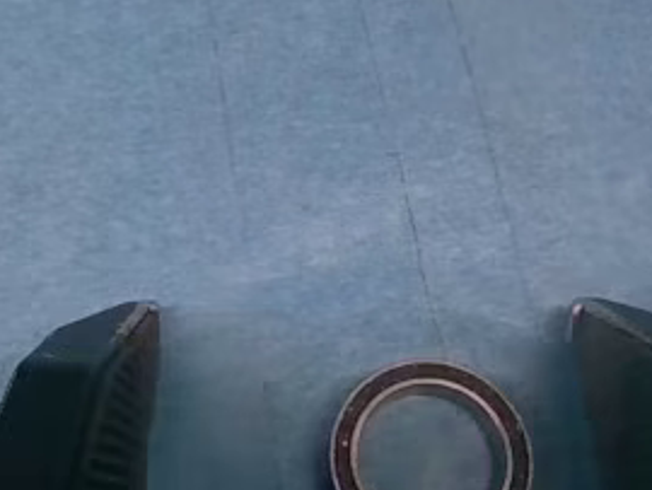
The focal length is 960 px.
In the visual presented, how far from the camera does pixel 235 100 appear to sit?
4.77 inches

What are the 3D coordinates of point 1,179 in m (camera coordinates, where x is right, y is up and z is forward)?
(-0.040, 0.008, 0.114)

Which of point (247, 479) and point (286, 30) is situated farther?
point (286, 30)

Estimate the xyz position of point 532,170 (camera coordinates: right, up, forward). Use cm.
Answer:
(2.6, 0.9, 12.0)

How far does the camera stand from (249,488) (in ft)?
0.332

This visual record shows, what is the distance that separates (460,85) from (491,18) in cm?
1.2

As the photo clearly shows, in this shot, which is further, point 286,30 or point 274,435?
point 286,30

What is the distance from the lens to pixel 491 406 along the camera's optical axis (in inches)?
4.14

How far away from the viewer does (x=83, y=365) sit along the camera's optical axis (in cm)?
8.1

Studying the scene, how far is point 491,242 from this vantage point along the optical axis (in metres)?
0.115

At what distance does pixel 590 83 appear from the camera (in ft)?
0.413

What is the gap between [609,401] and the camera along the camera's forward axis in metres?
0.097

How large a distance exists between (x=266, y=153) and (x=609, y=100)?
0.148 ft

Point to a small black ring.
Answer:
[431, 464]

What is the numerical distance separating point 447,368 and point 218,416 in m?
0.026

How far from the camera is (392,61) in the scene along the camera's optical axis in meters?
0.125

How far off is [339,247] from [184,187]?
20mm
